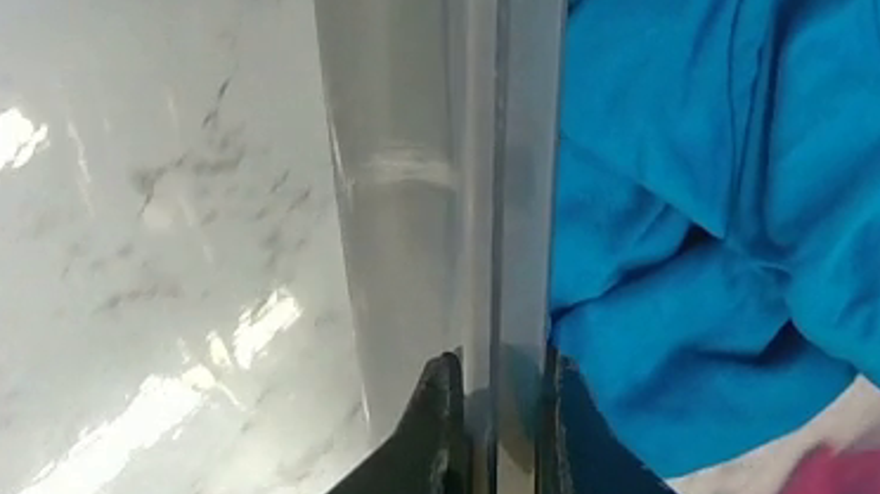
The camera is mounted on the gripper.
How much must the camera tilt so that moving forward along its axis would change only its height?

43 degrees.

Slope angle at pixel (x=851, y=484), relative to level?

13 degrees.

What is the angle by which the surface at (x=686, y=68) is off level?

16 degrees.

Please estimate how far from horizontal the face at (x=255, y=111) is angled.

0 degrees.

